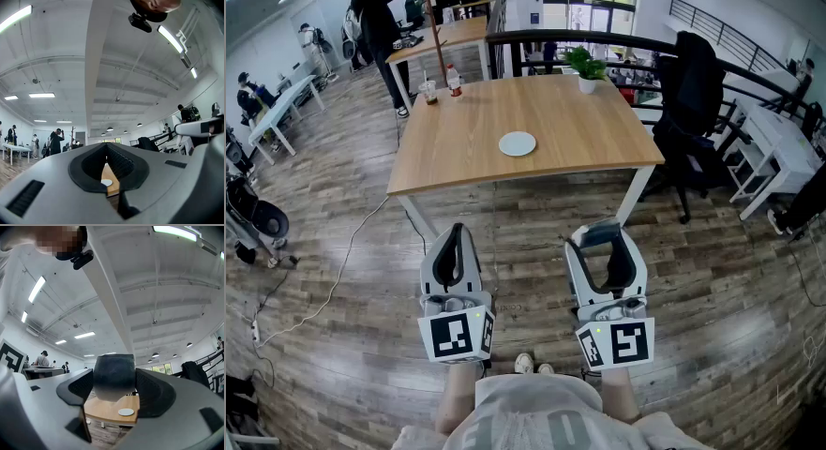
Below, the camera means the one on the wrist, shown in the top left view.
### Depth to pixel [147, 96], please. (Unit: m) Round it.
4.63

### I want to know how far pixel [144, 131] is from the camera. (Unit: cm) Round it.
716

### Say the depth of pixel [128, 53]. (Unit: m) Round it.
1.69

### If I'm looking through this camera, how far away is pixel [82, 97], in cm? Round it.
358

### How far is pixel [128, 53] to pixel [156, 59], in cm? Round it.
123

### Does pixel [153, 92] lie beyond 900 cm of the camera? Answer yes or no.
No

